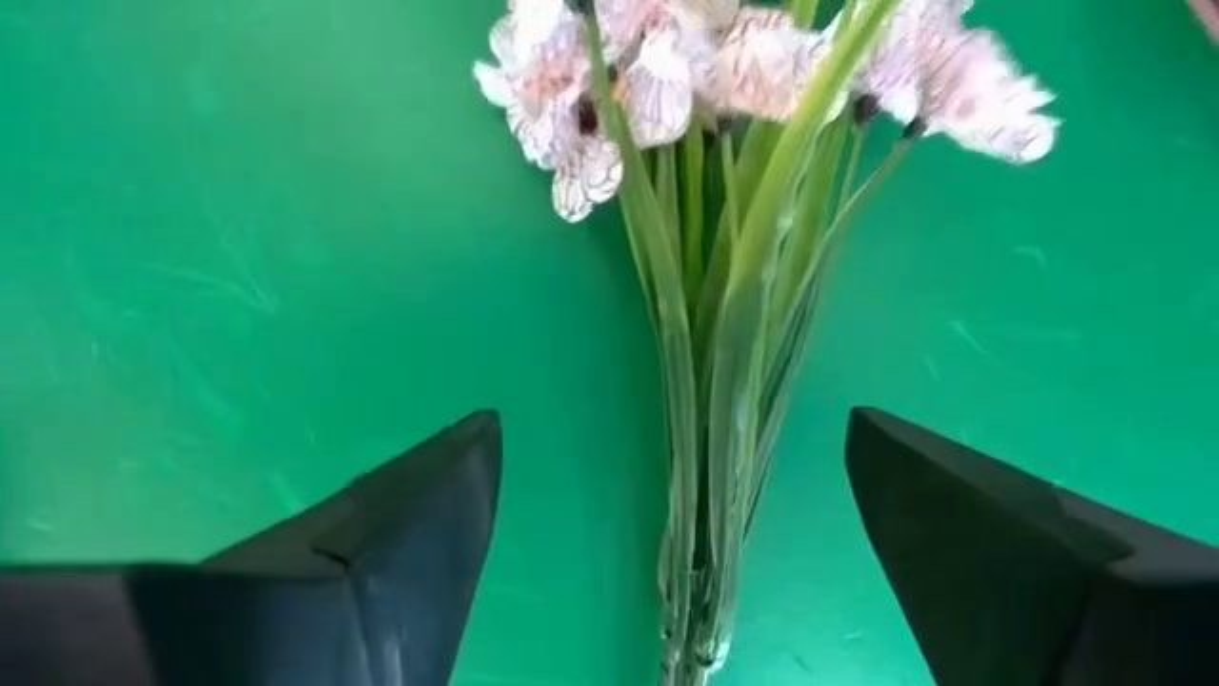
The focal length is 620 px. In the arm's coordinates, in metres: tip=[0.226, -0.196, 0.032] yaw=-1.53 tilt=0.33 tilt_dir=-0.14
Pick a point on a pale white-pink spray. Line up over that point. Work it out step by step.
Pale white-pink spray: at (741, 77)
Going straight down, the gripper lands at: (641, 415)
Gap right in the picture ≈ 0.015 m
Gap up in the picture ≈ 0.066 m
Picture right, in the arm's axes = (cos(yaw), sin(yaw)) = (cos(-1.53), sin(-1.53)) = (0.041, -0.999)
Picture up, in the arm's axes = (-sin(yaw), cos(yaw)) = (0.999, 0.041)
Move = gap right · picture right + gap up · picture up = 0.015 · (0.041, -0.999) + 0.066 · (0.999, 0.041) = (0.067, -0.012) m
Target = tip + move = (0.226, -0.196) + (0.067, -0.012) = (0.293, -0.208) m
Length of the move = √(0.067² + (-0.012)²) = 0.068 m
Lined up before moving (within 0.02 m)? 0.068 ≥ 0.02, so no
